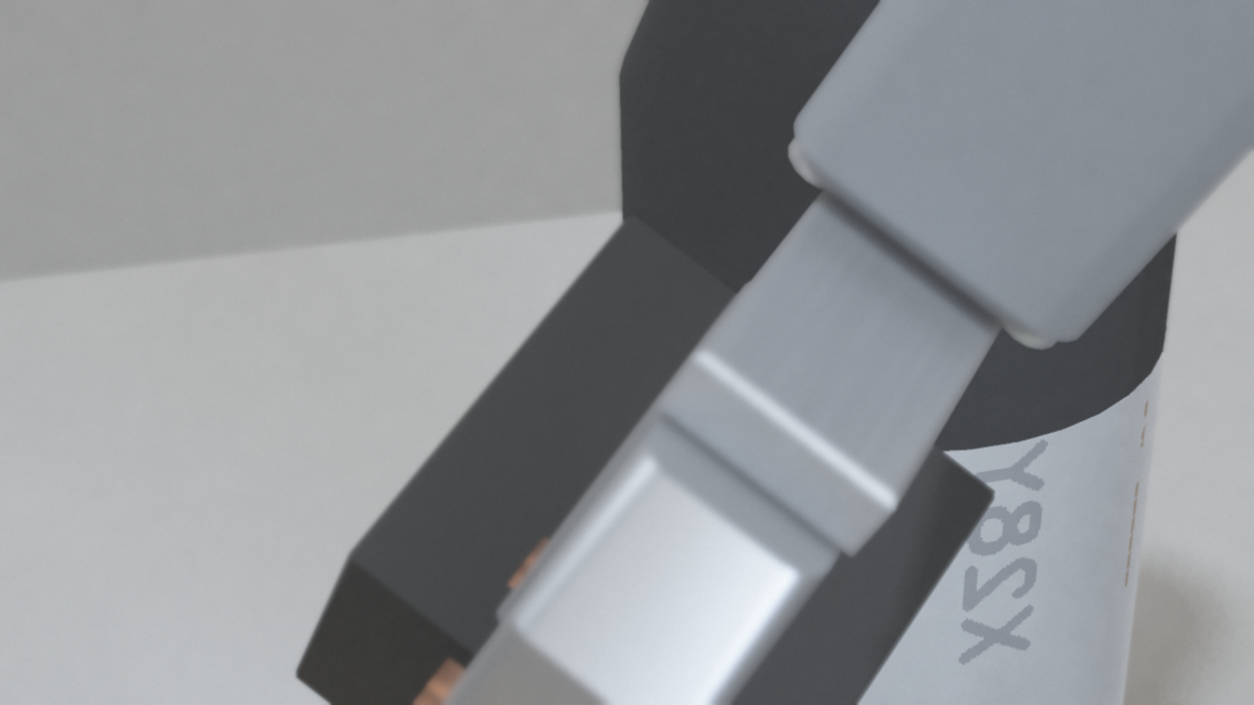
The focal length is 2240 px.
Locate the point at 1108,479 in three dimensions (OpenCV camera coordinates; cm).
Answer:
(6.4, 1.7, 30.0)

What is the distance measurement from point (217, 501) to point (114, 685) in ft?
0.235

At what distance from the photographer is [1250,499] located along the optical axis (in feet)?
1.770

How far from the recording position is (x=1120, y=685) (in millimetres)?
332

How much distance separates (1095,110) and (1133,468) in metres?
0.173

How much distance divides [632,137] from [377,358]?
32.1 cm

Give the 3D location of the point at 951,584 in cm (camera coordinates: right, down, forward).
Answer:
(4.3, 3.1, 29.6)

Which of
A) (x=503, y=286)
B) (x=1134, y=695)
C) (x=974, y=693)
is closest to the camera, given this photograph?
(x=974, y=693)

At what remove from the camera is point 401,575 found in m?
0.185

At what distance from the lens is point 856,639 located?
0.193 meters

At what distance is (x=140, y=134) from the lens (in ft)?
9.546

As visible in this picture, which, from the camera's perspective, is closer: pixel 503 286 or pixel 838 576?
pixel 838 576

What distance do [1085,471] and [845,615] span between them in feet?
0.364

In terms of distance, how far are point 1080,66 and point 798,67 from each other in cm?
13.1

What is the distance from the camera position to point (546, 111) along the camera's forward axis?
294.9 centimetres

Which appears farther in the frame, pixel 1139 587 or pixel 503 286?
pixel 503 286

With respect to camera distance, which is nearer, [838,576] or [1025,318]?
[1025,318]

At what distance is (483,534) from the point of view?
0.188m

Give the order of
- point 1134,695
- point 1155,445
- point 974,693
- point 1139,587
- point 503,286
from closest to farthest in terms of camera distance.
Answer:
1. point 974,693
2. point 1134,695
3. point 1139,587
4. point 1155,445
5. point 503,286

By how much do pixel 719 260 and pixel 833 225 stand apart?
0.130 meters

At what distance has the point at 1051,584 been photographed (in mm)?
302

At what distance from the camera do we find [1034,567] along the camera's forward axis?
0.299 metres

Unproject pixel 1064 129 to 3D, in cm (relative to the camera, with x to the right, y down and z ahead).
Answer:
(2.8, -1.4, 14.2)
